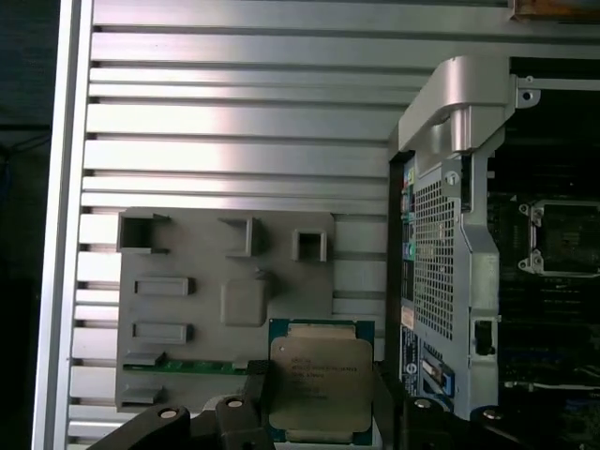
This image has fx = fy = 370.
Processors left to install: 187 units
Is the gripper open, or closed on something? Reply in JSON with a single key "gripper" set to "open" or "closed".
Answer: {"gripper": "closed"}
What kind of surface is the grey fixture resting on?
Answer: It is resting on a silvery metal surface with long parallel grooves.
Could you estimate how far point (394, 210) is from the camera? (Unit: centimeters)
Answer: 36.9 centimetres
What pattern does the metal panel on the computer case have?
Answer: a grid of small holes
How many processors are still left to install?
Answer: 187 units
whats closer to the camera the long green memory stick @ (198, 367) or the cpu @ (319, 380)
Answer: the cpu
